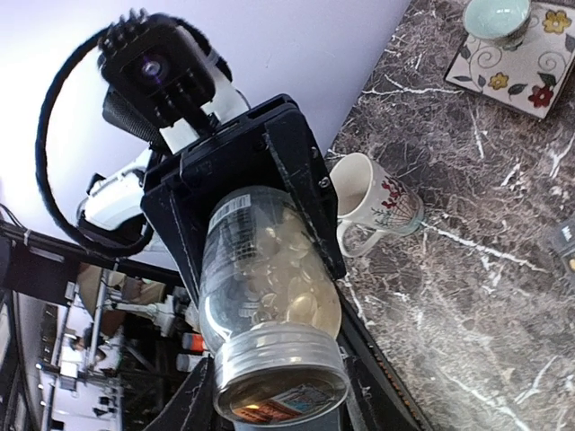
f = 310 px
how about point x=517, y=178, is it farther than 30 inches from the camera
Return a boolean.
Answer: false
Determine whether point x=337, y=273 is positioned at a distance of less than 2.3 inches from the camera. Return a boolean.
Answer: false
Of the two, point x=472, y=308 and point x=259, y=212, which is closest to the camera? Tell me briefly.
Answer: Going with point x=259, y=212.
